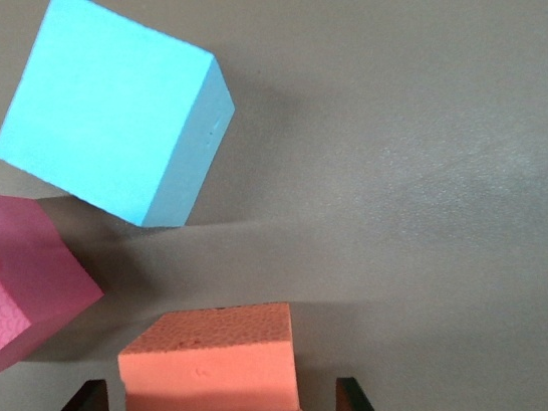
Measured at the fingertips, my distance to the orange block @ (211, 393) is 4.0 centimeters.
